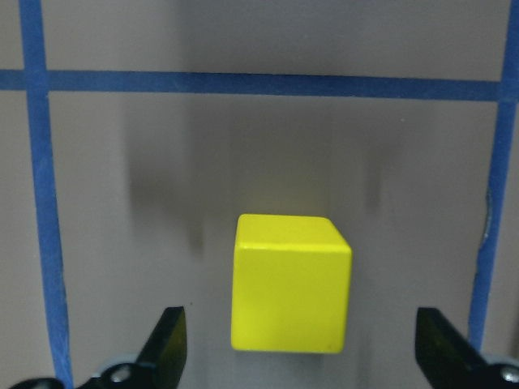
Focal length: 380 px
[request] For a student exercise: find the displacement, in the gripper frame, from the fingertips to the yellow block near (x=293, y=259). In centimeters, please. No need to be exact.
[reply] left by 0 centimetres / up by 1 centimetre / forward by 0 centimetres
